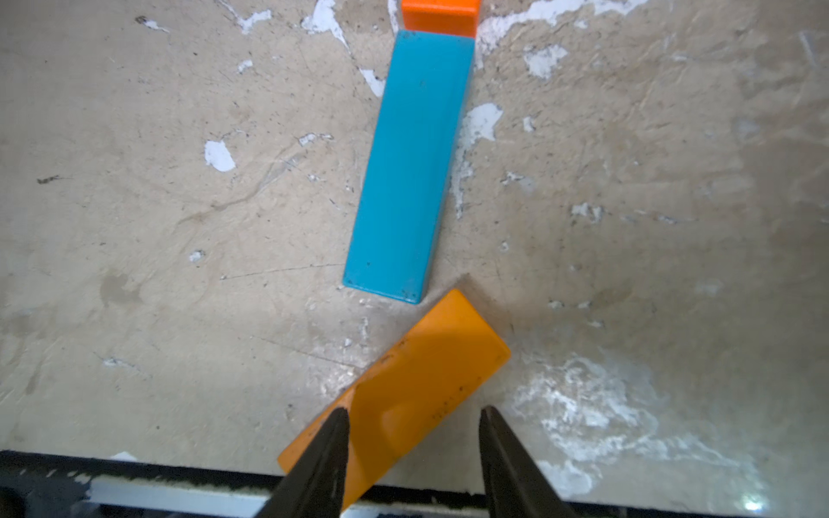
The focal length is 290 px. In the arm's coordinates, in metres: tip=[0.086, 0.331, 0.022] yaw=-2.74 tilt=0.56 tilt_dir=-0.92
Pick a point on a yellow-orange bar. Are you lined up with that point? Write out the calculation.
Yellow-orange bar: at (450, 353)
Where the gripper would land: (416, 414)
Gap right in the image: about 0.012 m
Gap up in the image: about 0.020 m
Image right, in the arm's axes = (cos(yaw), sin(yaw)) = (cos(-2.74), sin(-2.74)) = (-0.920, -0.391)
Image up, in the arm's axes = (-sin(yaw), cos(yaw)) = (0.391, -0.920)
Move = gap right * image right + gap up * image up = 0.012 * (-0.920, -0.391) + 0.020 * (0.391, -0.920) = (-0.003, -0.023) m
Goal = tip + move = (0.086, 0.331) + (-0.003, -0.023) = (0.083, 0.308) m
Length of the move = sqrt((-0.003)^2 + (-0.023)^2) = 0.023 m
Lined up (within 0.02 m)? 0.023 >= 0.02, so no
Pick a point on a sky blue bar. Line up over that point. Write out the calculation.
Sky blue bar: at (421, 108)
Where the gripper would land: (416, 414)
Gap right in the image: about 0.001 m
Gap up in the image: about 0.100 m
Image right, in the arm's axes = (cos(yaw), sin(yaw)) = (cos(-2.74), sin(-2.74)) = (-0.920, -0.391)
Image up, in the arm's axes = (-sin(yaw), cos(yaw)) = (0.391, -0.920)
Move = gap right * image right + gap up * image up = 0.001 * (-0.920, -0.391) + 0.100 * (0.391, -0.920) = (0.038, -0.092) m
Goal = tip + move = (0.086, 0.331) + (0.038, -0.092) = (0.124, 0.239) m
Length of the move = sqrt(0.038^2 + (-0.092)^2) = 0.100 m
Lined up before the move (within 0.02 m)? 0.100 >= 0.02, so no
